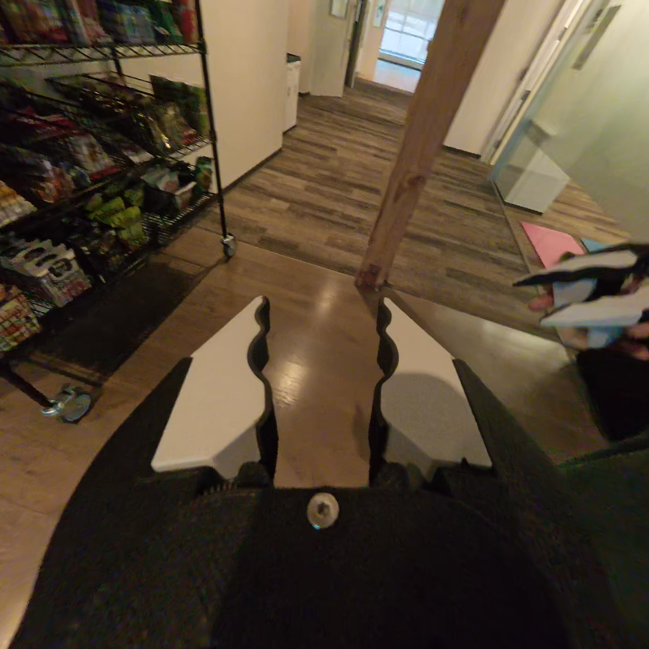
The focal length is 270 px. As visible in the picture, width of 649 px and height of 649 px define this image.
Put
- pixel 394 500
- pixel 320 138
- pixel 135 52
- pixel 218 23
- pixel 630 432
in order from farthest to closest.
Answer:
1. pixel 320 138
2. pixel 218 23
3. pixel 630 432
4. pixel 135 52
5. pixel 394 500

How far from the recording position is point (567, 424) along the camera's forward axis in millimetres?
1465

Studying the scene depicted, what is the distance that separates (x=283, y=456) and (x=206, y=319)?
0.837m

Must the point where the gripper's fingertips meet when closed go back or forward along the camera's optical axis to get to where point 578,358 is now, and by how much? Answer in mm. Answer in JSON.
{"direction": "forward", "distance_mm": 1612}

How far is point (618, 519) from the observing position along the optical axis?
22.5cm

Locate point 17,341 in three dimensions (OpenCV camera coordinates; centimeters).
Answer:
(-86.7, 4.8, 76.8)

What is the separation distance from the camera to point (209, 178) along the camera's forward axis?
138.4 centimetres

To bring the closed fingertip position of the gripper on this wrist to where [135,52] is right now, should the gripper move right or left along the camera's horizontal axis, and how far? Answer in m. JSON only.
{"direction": "left", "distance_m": 0.576}

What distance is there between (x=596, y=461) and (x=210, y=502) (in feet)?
1.263

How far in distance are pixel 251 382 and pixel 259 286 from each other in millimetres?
1722

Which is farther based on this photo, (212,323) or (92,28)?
(212,323)

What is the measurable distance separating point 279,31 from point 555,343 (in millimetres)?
3491

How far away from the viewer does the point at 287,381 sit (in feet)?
4.392

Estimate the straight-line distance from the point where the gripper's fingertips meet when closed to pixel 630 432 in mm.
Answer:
2037

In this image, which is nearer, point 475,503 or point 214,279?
point 475,503

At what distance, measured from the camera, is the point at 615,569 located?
0.211m

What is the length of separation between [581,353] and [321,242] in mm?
1940

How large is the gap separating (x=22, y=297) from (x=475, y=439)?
3.639ft

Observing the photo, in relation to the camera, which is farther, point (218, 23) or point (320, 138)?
point (320, 138)

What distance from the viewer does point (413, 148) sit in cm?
127.7

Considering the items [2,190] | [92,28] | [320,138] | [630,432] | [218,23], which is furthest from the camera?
[320,138]

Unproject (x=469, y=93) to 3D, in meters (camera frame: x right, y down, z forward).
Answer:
(2.289, -3.645, 4.302)

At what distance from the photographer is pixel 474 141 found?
15.395 ft

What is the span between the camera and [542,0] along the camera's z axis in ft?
11.489

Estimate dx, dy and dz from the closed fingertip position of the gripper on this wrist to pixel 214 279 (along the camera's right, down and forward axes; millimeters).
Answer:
(-690, -269, 1556)

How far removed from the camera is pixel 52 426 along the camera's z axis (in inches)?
40.98

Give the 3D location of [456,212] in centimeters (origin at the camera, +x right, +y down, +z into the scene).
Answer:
(149.9, -127.6, 310.1)
